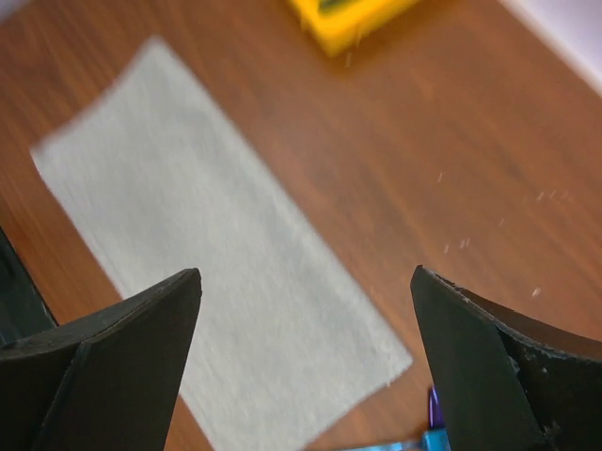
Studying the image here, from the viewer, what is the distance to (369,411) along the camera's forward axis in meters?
0.411

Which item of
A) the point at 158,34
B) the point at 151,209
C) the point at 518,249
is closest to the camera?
the point at 518,249

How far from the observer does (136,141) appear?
48.8cm

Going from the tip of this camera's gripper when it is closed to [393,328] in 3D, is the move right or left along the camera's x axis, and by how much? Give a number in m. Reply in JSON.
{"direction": "right", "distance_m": 0.099}

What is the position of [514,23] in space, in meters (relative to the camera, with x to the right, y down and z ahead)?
(0.263, -0.266, 0.467)

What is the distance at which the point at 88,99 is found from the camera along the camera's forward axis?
0.505 metres

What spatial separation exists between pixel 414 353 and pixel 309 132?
0.965 feet

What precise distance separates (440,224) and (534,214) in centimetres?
10.9

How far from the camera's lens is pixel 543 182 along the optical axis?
434 mm

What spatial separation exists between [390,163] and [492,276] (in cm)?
17.7

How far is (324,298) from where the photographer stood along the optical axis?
0.434 meters

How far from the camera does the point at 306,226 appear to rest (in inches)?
17.65

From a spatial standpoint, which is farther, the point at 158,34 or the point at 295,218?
the point at 158,34

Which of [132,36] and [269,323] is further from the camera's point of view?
[132,36]

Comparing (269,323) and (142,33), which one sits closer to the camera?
(269,323)

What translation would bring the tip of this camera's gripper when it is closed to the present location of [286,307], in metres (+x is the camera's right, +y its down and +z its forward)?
(-0.025, 0.072, 0.286)

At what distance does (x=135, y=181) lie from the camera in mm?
478

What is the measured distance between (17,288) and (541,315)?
0.637 metres

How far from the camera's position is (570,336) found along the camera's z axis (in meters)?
0.079

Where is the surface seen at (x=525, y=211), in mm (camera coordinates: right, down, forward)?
(254, -23, 430)

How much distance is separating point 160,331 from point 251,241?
34.3 cm

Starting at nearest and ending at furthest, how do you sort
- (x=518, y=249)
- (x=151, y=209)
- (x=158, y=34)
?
1. (x=518, y=249)
2. (x=151, y=209)
3. (x=158, y=34)

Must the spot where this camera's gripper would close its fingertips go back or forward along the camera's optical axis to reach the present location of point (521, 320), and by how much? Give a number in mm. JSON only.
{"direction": "back", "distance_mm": 60}

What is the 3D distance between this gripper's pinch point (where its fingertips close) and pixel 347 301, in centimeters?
29.3

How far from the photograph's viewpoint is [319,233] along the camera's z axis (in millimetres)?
447

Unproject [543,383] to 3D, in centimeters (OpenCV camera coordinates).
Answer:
(4.2, 2.8, 6.6)

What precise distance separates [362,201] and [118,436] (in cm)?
38.9
